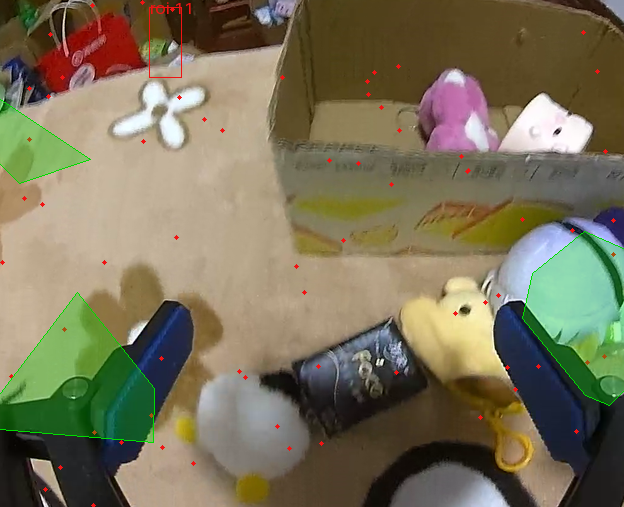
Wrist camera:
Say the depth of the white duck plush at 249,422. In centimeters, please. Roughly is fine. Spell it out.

Seventeen centimetres

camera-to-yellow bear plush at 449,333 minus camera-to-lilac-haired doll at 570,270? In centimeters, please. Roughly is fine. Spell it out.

Five centimetres

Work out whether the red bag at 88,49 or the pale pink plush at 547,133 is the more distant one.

The red bag

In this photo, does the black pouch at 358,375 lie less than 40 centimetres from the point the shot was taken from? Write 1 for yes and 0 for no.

1

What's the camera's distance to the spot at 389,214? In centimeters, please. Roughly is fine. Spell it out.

Twenty centimetres

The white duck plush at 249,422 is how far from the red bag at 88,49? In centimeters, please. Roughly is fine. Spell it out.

Eighty-six centimetres

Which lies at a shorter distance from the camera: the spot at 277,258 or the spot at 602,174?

The spot at 602,174

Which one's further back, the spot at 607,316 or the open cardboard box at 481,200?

The open cardboard box at 481,200

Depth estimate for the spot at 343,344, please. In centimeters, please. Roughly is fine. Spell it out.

Twenty-one centimetres

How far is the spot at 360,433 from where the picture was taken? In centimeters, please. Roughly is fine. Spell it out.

Twenty-one centimetres

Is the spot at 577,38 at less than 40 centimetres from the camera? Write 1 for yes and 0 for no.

1

